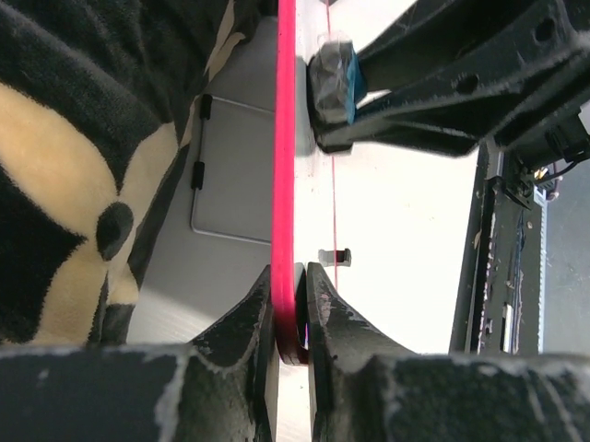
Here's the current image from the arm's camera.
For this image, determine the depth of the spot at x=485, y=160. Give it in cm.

Around 64.6 centimetres.

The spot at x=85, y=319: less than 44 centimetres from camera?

yes

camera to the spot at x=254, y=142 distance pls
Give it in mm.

The depth is 426 millimetres.

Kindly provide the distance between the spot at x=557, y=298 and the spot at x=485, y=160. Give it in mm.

It's about 245 millimetres.

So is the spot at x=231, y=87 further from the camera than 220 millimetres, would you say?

yes

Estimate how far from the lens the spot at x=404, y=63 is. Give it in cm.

It's 18.6 centimetres away.

